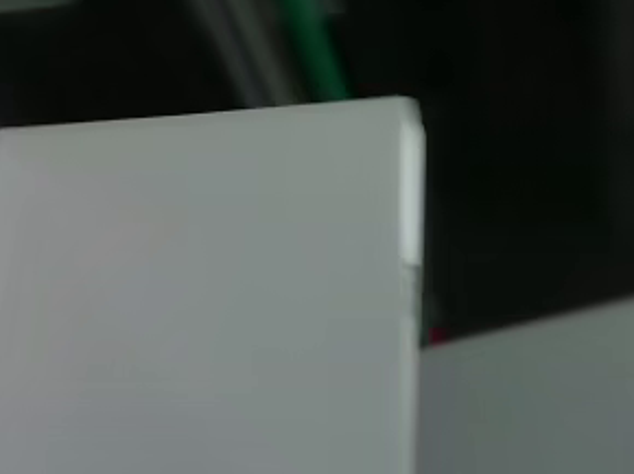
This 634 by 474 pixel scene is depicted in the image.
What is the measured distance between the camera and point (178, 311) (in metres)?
1.070

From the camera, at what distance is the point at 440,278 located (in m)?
4.396

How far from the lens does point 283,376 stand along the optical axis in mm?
1032

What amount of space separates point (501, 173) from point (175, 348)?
285.2 centimetres

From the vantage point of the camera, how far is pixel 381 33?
322.2 centimetres

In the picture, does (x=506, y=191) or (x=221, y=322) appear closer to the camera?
(x=221, y=322)

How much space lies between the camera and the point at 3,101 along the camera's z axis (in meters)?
3.156

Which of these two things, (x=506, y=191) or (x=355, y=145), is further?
(x=506, y=191)

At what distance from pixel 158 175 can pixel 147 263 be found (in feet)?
0.276

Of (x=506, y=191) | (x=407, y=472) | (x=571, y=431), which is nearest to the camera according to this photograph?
(x=407, y=472)

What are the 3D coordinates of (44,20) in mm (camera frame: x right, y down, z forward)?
(-580, -463, 2844)

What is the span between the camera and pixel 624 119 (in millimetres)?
3609

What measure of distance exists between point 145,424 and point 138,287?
0.396 feet

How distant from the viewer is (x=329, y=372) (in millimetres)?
1029

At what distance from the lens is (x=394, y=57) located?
10.913 ft

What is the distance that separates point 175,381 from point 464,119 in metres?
2.605

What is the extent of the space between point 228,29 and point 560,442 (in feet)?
4.013

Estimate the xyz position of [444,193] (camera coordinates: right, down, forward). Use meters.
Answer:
(0.363, -0.123, 3.898)

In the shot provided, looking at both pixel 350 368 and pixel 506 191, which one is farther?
pixel 506 191

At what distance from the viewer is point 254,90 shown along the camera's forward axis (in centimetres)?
272.4

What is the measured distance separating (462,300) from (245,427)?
346.3 centimetres

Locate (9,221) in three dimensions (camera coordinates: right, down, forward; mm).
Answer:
(-264, -14, 1131)

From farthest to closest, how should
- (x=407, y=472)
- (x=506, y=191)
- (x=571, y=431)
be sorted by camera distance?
1. (x=506, y=191)
2. (x=571, y=431)
3. (x=407, y=472)
